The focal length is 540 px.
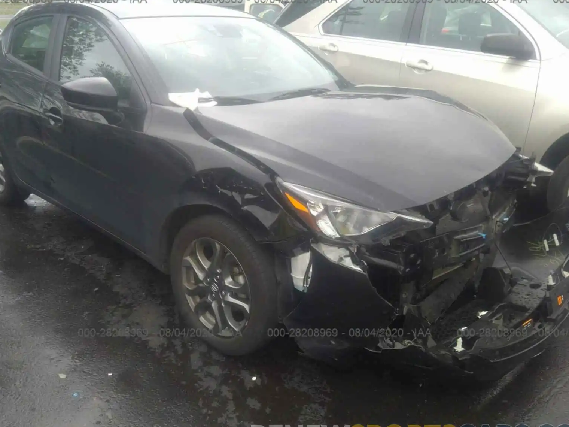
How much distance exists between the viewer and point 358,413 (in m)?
2.51

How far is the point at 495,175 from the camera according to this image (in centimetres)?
265

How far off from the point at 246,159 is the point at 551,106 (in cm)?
262

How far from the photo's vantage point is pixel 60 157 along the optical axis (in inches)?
140

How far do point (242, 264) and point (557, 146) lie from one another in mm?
2721

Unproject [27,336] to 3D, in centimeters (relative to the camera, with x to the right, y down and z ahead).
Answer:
(-146, 70, 301)

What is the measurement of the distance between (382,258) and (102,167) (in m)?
1.85

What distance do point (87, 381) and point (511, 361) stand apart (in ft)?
6.46

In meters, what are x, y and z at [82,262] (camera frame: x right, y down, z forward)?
(-1.46, 0.35, 3.85)

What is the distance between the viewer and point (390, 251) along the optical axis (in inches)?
86.9

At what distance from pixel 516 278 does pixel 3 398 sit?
255 cm

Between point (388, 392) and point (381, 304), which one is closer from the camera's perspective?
point (381, 304)

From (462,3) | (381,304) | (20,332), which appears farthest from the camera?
(462,3)

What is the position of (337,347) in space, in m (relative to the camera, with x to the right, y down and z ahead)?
(0.22, 0.57, 2.34)

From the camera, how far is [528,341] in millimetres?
2348

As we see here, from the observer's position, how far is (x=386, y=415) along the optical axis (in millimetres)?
2498

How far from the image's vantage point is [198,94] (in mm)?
2982

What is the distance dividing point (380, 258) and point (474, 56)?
9.65 ft

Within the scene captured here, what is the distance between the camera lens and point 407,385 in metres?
2.67

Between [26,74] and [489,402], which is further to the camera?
[26,74]

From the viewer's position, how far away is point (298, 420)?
2469mm

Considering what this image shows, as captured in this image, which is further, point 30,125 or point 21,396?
point 30,125

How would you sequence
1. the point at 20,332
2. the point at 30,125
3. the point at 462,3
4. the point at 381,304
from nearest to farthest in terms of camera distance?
the point at 381,304 < the point at 20,332 < the point at 30,125 < the point at 462,3
